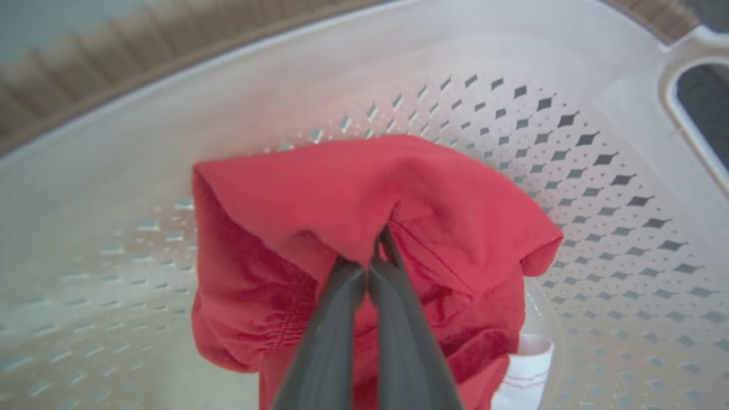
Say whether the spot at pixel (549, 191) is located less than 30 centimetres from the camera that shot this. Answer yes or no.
Yes
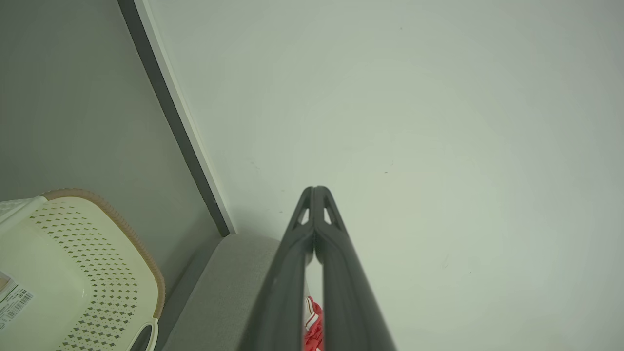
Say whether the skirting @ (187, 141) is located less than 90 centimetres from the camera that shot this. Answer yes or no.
Yes
